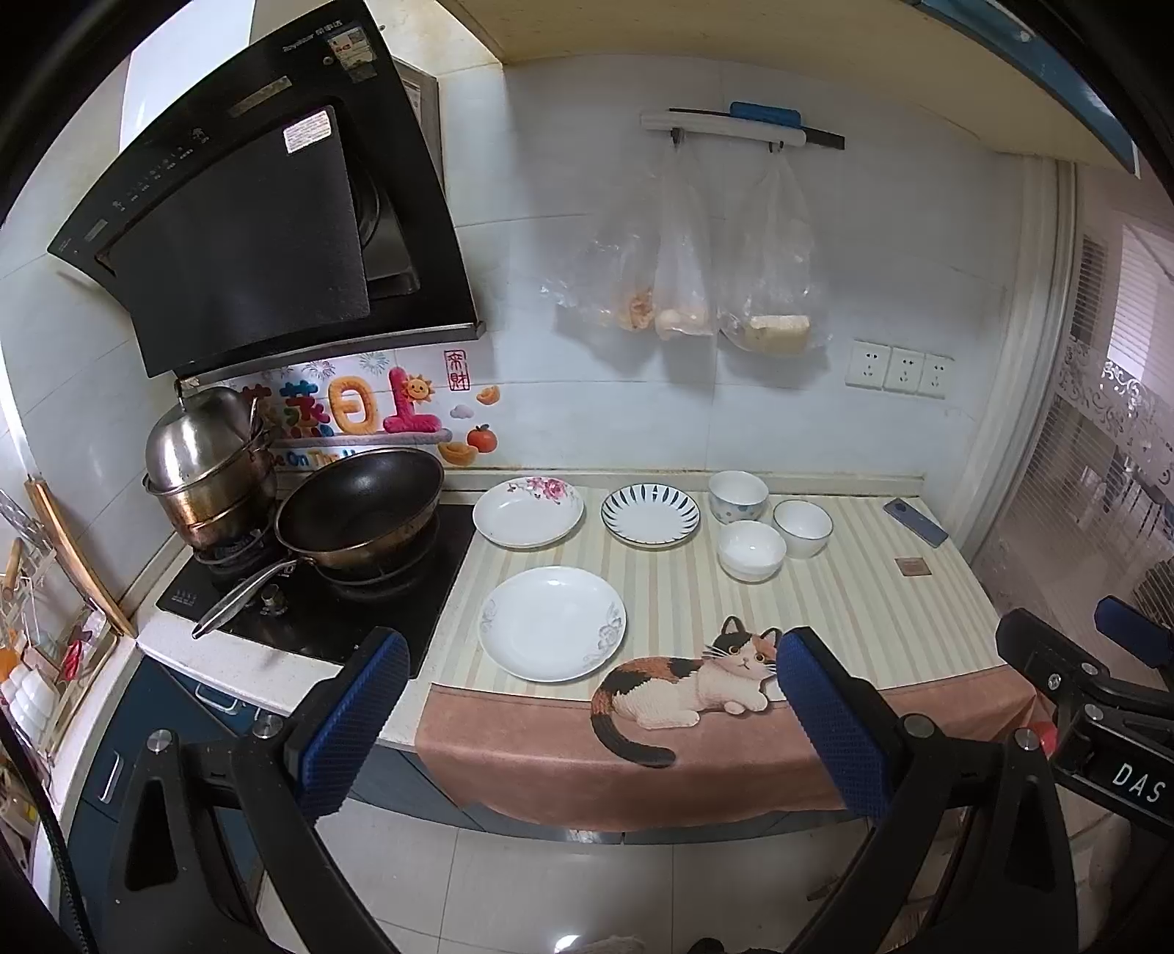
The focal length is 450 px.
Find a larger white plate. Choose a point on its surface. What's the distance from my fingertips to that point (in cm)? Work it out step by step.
Where the fingertips would meet: at (588, 617), depth ≈ 13.1 cm
Larger white plate: at (552, 624), depth ≈ 65.1 cm
Forward = object depth − fingertip depth = 65.1 − 13.1 = 52.0 cm
Right of the fingertips ≈ -5.5 cm
Down from the fingertips ≈ 15.0 cm
Distance = √(forward² + right² + down²) = √(52.0² + (-5.5)² + 15.0²) = 54.4 cm
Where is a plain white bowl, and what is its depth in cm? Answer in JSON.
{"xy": [805, 525], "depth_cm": 74.8}
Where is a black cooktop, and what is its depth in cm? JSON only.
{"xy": [320, 624], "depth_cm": 63.3}
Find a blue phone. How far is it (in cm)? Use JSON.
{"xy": [907, 514], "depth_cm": 80.8}
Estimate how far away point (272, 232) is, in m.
0.426
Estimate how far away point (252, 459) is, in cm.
69.6
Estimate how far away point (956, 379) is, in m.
0.696
